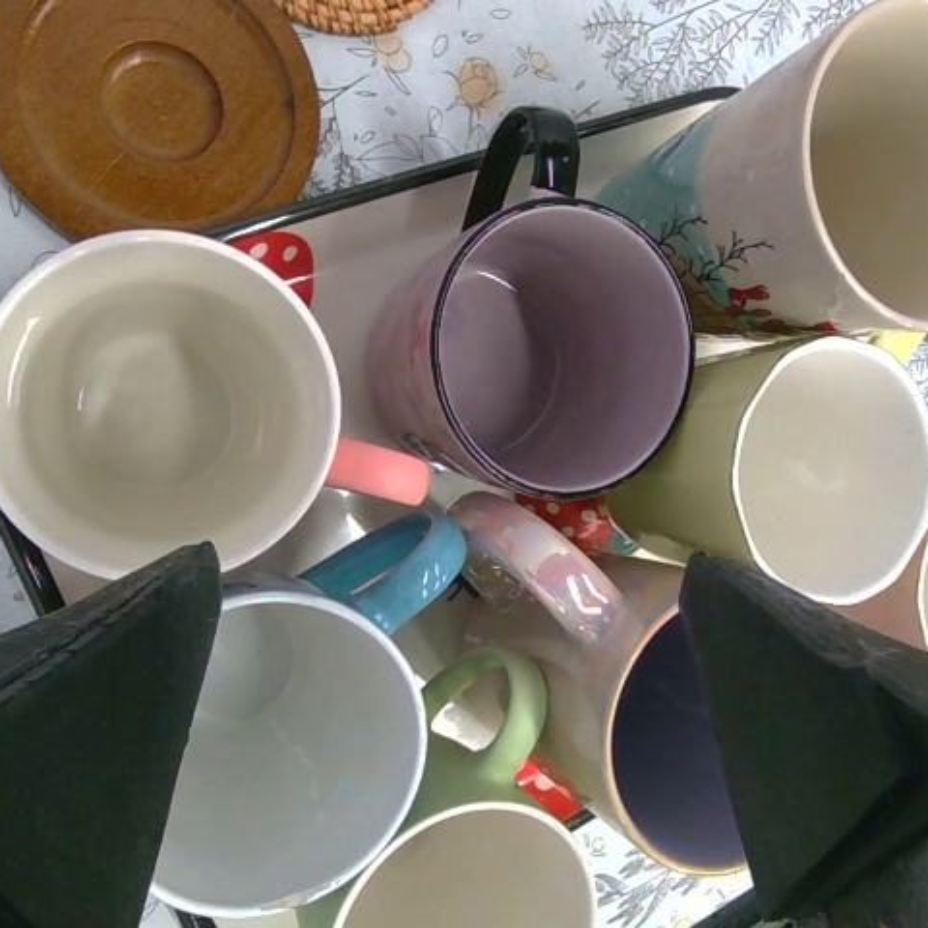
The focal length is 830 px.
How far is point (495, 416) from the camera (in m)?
0.328
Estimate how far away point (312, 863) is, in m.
0.214
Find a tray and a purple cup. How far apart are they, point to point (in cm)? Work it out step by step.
Tray: at (339, 242), depth ~ 30.5 cm
Purple cup: at (532, 339), depth ~ 32.9 cm
Difference in the image plane ~ 7.9 cm
Depth difference = 32.9 - 30.5 = 2.4 cm
Straight-line distance = sqrt(difference in the image plane**2 + depth difference**2) = sqrt(7.9**2 + 2.4**2) = 8.3 cm
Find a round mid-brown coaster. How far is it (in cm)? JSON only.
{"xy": [145, 95], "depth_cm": 28.0}
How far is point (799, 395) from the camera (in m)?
0.263
